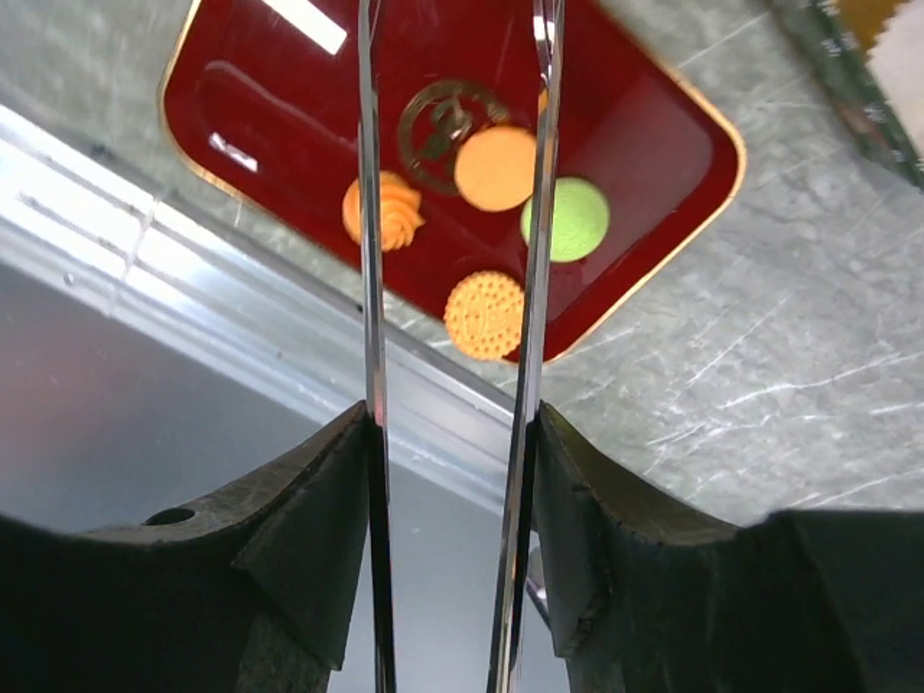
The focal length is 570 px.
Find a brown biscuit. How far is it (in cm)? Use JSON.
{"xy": [484, 312], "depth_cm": 31.0}
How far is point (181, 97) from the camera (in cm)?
25.5
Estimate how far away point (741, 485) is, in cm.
42.7
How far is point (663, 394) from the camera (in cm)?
37.4
